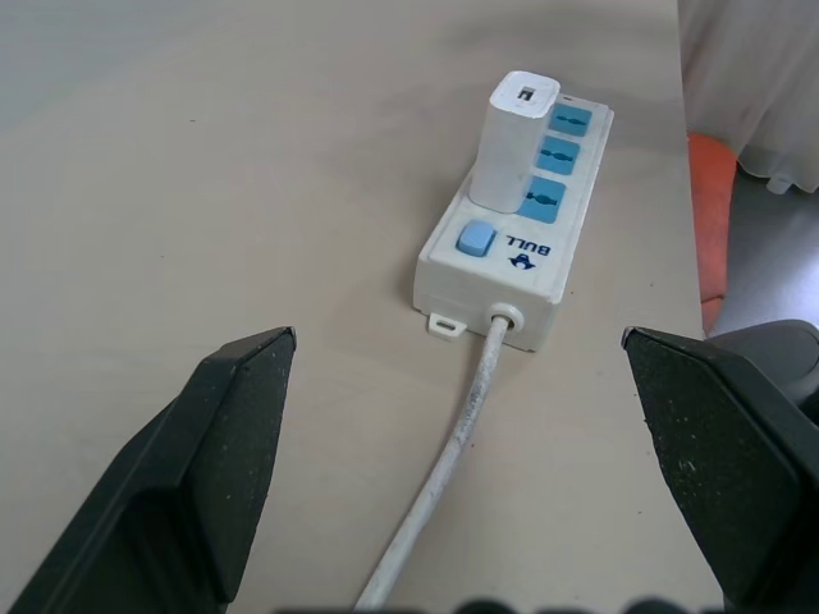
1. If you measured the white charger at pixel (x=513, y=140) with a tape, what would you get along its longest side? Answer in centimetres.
5.3
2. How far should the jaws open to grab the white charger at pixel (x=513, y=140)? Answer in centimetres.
2.2
